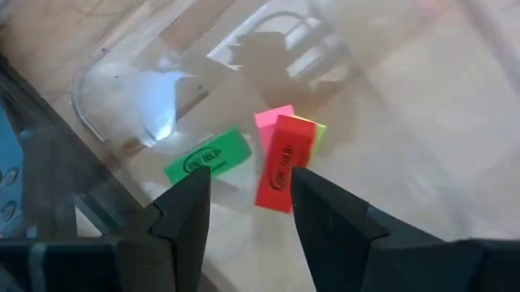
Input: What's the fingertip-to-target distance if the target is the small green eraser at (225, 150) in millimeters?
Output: 66
